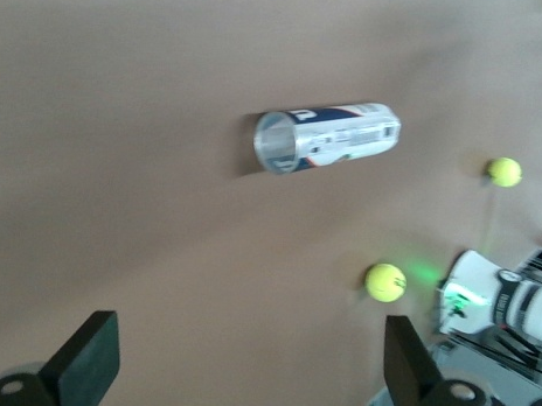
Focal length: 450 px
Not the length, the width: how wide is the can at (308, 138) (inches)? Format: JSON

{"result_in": 2.8}

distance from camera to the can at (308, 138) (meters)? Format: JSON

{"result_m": 0.527}

